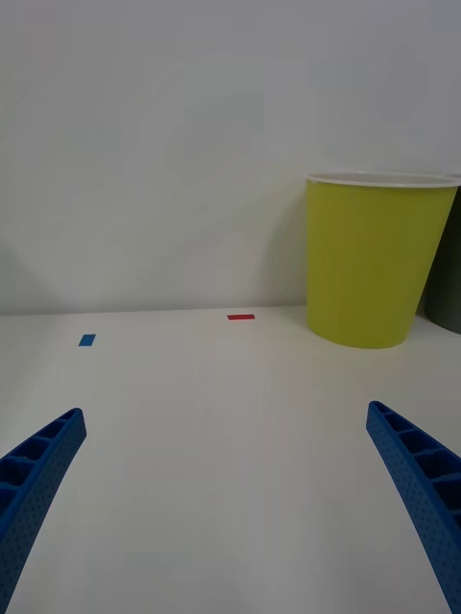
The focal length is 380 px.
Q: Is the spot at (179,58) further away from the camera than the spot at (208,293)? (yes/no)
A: no
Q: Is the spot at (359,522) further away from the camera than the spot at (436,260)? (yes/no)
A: no
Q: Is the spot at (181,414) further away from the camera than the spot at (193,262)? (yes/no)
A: no
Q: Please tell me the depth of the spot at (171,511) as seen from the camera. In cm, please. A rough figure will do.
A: about 30 cm
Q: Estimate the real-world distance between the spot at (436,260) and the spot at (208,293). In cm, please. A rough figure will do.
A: about 38 cm
